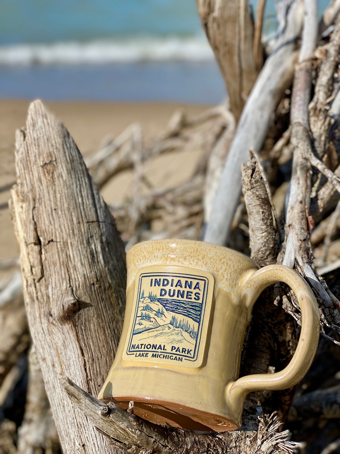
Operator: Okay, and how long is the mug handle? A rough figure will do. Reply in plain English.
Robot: The length of the mug handle is about 9 cm.
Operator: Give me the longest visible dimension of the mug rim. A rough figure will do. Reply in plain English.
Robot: At full length, the mug rim measures close to 9 cm.
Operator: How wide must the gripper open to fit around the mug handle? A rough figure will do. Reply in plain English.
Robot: The real-world width of the mug handle is close to 6 cm.
